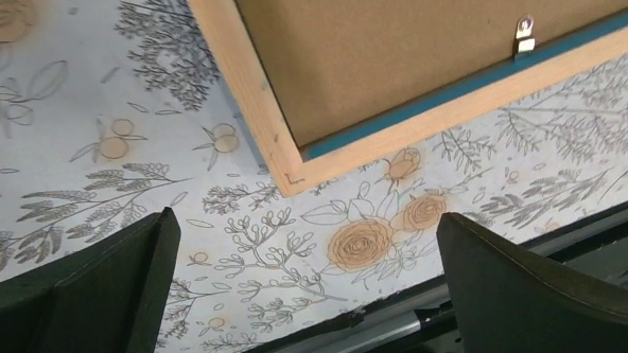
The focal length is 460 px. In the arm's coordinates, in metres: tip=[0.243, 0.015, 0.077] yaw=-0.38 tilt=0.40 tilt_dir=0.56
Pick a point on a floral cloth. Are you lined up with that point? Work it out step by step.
Floral cloth: at (52, 124)
Going straight down, the gripper lands at: (280, 144)
Offset right in the picture ≈ -0.089 m
Offset up in the picture ≈ 0.011 m
Picture right, in the arm's axes = (cos(yaw), sin(yaw)) = (cos(-0.38), sin(-0.38)) = (0.929, -0.371)
Picture up, in the arm's axes = (-sin(yaw), cos(yaw)) = (0.371, 0.929)
Move = offset right × picture right + offset up × picture up = -0.089 × (0.929, -0.371) + 0.011 × (0.371, 0.929) = (-0.079, 0.043) m
Target = tip + move = (0.243, 0.015) + (-0.079, 0.043) = (0.164, 0.058) m
Distance to move = √((-0.079)² + 0.043²) = 0.090 m
Lined up (within 0.02 m)? 0.090 ≥ 0.02, so no
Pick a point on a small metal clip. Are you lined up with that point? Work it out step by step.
Small metal clip: at (523, 45)
Going straight down, the gripper lands at: (280, 144)
Offset right in the picture ≈ 0.113 m
Offset up in the picture ≈ 0.032 m
Picture right, in the arm's axes = (cos(yaw), sin(yaw)) = (cos(-0.38), sin(-0.38)) = (0.929, -0.371)
Picture up, in the arm's axes = (-sin(yaw), cos(yaw)) = (0.371, 0.929)
Move = offset right × picture right + offset up × picture up = 0.113 × (0.929, -0.371) + 0.032 × (0.371, 0.929) = (0.117, -0.012) m
Target = tip + move = (0.243, 0.015) + (0.117, -0.012) = (0.360, 0.003) m
Distance to move = √(0.117² + (-0.012)²) = 0.118 m
Lined up (within 0.02 m)? 0.118 ≥ 0.02, so no
